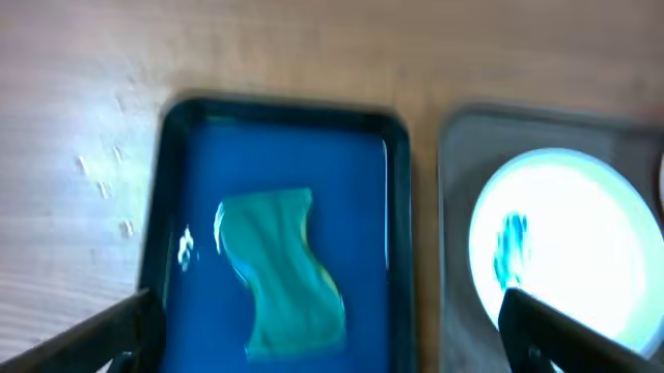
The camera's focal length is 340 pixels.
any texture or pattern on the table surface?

wood grain streaks

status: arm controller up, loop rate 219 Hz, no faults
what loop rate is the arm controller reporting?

219 Hz

The spot at <280, 270> or point <311, 126>, farther from camera? Tell me briefly.

Farther: point <311, 126>

What is the direct line distance between point <558, 324> and the spot at <280, 270>? Tell me briefly.

0.194 m

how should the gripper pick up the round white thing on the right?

by the rim, gently

Give me the range from the camera to point <99, 220>. Answer in a sentence.

The camera is 0.259 m from point <99, 220>.

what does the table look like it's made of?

wood, or a wood-look finish

What's the distance from my viewpoint to point <457, 24>? Answer in a sentence.

It's roughly 0.342 m from the lens.

